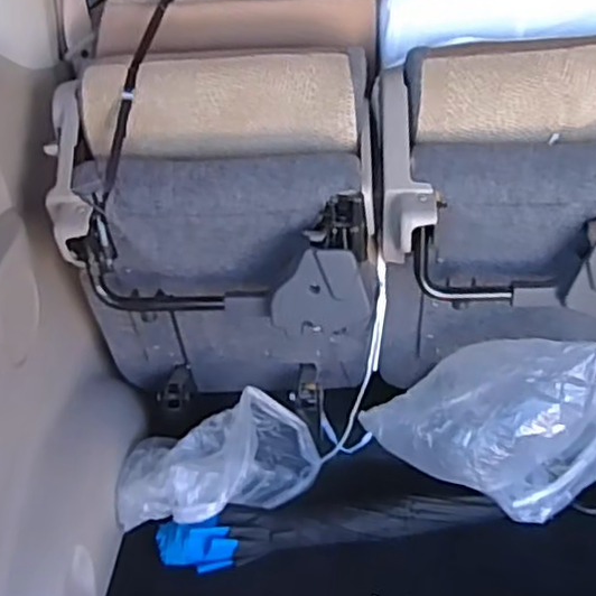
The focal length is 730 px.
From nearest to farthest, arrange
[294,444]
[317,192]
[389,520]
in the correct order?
1. [317,192]
2. [389,520]
3. [294,444]

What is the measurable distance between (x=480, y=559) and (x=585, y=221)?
22.02 inches

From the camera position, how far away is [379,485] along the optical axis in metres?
1.292

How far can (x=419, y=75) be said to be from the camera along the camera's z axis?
3.541 ft

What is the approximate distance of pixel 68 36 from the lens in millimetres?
1287

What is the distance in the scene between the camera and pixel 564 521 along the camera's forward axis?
1194 millimetres

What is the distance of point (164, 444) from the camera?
1286mm

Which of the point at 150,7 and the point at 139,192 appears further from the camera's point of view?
the point at 150,7

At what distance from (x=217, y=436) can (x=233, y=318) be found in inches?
8.31

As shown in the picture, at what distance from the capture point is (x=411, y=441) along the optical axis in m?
1.187

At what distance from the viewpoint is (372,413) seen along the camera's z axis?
4.169 feet

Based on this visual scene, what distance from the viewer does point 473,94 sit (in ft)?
3.495

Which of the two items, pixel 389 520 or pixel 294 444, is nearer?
pixel 389 520

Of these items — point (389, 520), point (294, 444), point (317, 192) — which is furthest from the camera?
point (294, 444)

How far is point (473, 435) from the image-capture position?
1139 millimetres

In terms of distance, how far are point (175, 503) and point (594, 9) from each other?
101.4 cm

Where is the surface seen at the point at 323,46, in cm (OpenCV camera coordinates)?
(4.2, -41.3, 124.9)

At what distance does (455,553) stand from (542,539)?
148 millimetres

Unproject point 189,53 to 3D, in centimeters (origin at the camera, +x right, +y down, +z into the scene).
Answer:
(-17.8, -39.7, 123.5)

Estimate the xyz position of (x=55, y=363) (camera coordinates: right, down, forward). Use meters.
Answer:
(-0.403, 0.112, 1.212)

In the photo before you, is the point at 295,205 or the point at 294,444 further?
the point at 294,444

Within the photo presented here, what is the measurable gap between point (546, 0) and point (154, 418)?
3.223 feet

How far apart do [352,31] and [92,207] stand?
0.525 m
